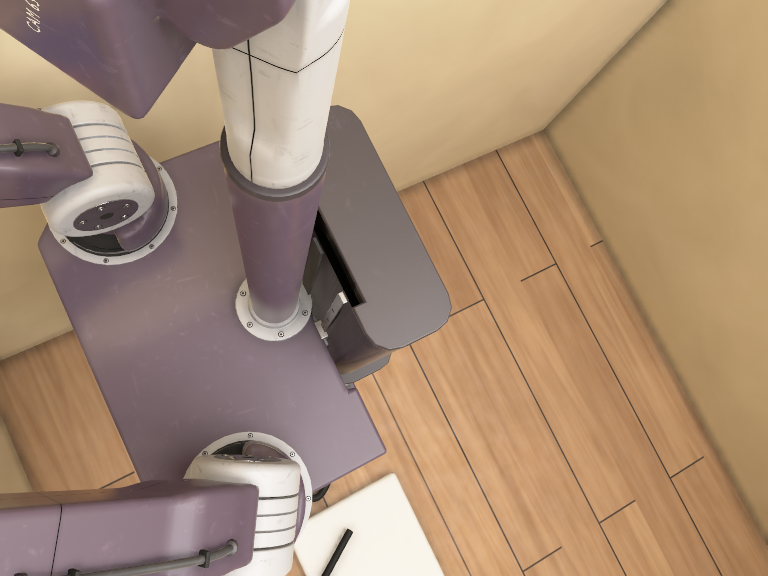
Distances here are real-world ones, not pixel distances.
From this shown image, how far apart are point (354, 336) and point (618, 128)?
144.2 cm

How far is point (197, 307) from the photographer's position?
714 millimetres

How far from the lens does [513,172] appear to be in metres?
2.019

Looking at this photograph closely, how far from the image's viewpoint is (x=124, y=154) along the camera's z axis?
59.8 cm

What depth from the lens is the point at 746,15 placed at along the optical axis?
1.262 metres

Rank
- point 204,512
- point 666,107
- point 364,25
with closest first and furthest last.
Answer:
point 204,512 < point 364,25 < point 666,107

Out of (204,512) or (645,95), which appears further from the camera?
(645,95)

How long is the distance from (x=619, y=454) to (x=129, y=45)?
78.22 inches

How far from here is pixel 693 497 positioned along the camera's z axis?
6.265 ft

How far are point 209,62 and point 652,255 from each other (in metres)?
1.479

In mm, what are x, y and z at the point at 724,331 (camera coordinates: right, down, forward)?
(947, 121, 1700)

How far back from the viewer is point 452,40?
1079 mm

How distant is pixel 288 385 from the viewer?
715 millimetres

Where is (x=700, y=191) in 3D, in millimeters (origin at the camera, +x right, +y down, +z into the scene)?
(812, -248, 1567)

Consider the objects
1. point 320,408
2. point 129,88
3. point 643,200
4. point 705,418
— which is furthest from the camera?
point 705,418

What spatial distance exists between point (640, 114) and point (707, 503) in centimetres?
121.7

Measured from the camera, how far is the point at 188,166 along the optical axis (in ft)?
2.444

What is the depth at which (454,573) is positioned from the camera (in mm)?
1738

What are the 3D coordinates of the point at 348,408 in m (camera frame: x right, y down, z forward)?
(-0.042, 0.142, 0.722)

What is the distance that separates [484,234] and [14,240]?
133.1cm

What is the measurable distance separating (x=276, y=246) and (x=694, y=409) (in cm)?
196.0

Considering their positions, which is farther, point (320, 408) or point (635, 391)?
point (635, 391)
